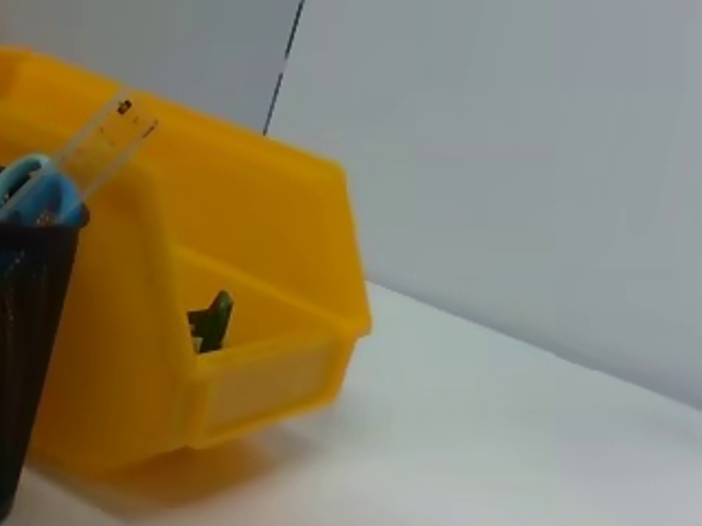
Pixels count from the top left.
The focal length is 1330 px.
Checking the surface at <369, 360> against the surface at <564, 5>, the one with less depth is the surface at <369, 360>.
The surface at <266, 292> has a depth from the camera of 0.573 m.
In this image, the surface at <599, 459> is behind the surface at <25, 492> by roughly 0.233 m.
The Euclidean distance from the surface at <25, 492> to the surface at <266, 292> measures 0.150 m.
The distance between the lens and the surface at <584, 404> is 0.791 m.
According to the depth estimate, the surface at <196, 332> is 0.530 m from the camera.
